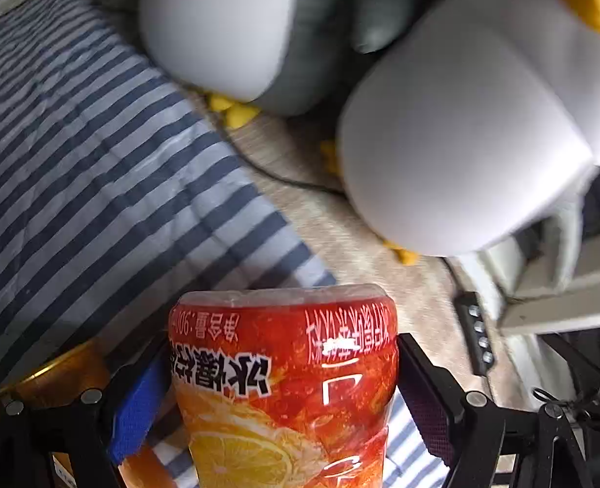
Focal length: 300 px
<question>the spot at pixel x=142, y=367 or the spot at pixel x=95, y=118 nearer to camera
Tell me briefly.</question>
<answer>The nearer one is the spot at pixel x=142, y=367.</answer>
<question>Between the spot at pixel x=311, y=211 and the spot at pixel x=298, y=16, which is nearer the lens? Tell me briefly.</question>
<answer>Closer: the spot at pixel x=298, y=16</answer>
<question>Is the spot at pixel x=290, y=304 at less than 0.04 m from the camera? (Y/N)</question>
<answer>N</answer>
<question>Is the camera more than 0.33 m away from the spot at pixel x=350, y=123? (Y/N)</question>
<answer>N</answer>
